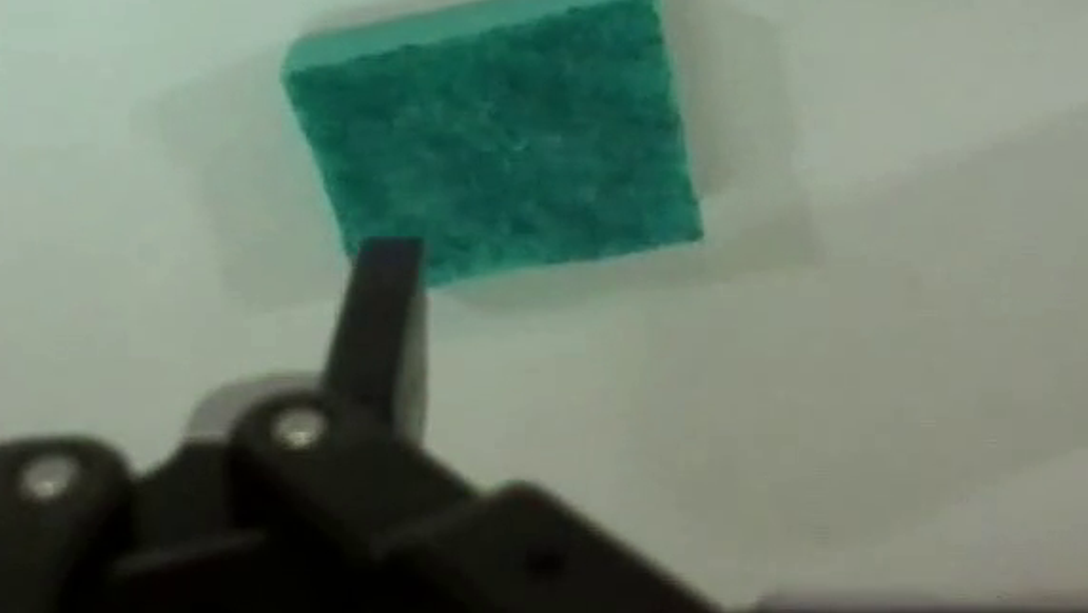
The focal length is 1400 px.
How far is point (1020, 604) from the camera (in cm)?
38.0
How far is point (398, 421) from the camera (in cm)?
13.0
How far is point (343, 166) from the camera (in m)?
0.311
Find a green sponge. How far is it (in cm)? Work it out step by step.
Pixel: (487, 113)
Edges: (322, 173), (676, 102)
Size in pixels = √((676 − 322)² + (173 − 102)²) = 361 px
Actual size ≈ 8.0 cm
Depth = focal length × actual size / size in pixels = 1400 × 8.0 / 361 = 31.0 cm
